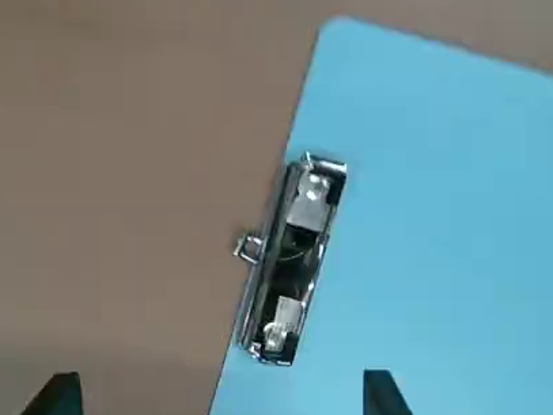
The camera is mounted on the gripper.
What distance separates the clip @ (288,259) from the camera?
Answer: About 9.4in
camera to pixel (120,18) distance pls
Answer: About 8.9in
Estimate the distance from the camera to pixel (427,320).
Answer: About 9.8in
From this vantage point, how far off is pixel (387,94)?
Answer: About 9.2in
Tell me the distance from the camera to pixel (162,385).
Answer: About 10.0in
So how far away from us is pixel (79,351) in this picture?
Answer: About 9.9in
